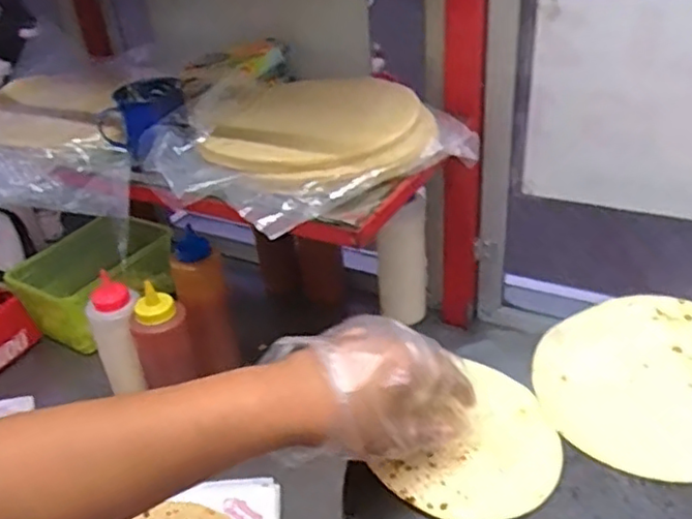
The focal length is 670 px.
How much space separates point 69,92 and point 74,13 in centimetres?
10.9

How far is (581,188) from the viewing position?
768mm

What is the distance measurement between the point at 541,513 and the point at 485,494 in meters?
0.038

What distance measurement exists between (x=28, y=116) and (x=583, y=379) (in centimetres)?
69.2

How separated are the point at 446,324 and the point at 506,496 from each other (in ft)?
1.450

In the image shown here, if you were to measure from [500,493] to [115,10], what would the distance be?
32.17 inches

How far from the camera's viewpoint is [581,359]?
0.585 meters

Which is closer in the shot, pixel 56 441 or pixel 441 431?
pixel 56 441

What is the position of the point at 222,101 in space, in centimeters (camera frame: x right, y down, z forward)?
(-13.1, -16.6, 71.0)

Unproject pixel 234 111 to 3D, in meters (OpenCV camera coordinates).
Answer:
(-0.120, -0.157, 0.715)

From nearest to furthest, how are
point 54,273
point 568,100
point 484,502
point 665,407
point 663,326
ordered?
1. point 484,502
2. point 665,407
3. point 663,326
4. point 568,100
5. point 54,273

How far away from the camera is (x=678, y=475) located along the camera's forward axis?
1.627ft

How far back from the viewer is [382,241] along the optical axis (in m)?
0.883

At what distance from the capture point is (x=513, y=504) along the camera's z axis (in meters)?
0.484

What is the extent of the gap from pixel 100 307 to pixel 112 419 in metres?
0.309

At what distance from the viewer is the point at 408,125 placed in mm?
661

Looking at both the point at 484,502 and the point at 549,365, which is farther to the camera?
the point at 549,365

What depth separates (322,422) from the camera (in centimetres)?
41.7

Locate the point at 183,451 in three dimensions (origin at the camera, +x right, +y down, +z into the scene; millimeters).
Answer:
(-100, 118, 401)

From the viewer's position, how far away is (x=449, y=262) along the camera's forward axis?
2.896 feet

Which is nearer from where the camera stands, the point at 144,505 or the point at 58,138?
the point at 144,505

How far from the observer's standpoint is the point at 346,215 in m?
0.592

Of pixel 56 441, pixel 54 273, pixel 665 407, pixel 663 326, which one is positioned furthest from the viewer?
pixel 54 273
